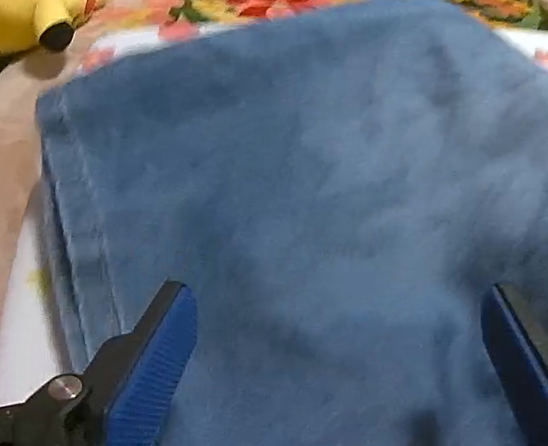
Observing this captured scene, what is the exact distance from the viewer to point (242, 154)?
0.205 metres

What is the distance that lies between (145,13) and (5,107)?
1.320ft

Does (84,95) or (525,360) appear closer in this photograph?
(525,360)

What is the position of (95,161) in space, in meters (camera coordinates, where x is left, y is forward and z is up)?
(0.079, 0.206, 0.025)

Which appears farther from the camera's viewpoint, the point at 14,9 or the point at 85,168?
the point at 14,9

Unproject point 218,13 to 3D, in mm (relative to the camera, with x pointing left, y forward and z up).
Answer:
(125, 966, 434)

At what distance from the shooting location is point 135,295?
0.554 feet

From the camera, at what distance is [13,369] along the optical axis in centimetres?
18.2

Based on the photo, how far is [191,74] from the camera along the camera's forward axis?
22.0 centimetres

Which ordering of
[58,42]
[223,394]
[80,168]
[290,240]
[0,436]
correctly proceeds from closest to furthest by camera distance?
1. [0,436]
2. [223,394]
3. [290,240]
4. [80,168]
5. [58,42]

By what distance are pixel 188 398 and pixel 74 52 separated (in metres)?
0.761

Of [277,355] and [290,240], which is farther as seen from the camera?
[290,240]

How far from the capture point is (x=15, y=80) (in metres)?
0.714

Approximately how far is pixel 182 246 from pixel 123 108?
78 millimetres

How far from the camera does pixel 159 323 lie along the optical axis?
97 millimetres

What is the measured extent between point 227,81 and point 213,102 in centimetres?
1.2

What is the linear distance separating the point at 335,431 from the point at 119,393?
0.076 metres

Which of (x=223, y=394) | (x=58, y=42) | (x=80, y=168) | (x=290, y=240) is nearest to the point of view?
(x=223, y=394)

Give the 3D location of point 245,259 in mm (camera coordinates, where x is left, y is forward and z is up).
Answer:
(10, 174, -13)

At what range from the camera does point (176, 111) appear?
217mm

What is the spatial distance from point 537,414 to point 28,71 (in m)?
0.840

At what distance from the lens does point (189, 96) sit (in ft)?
0.717

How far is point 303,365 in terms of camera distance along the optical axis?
0.146 metres
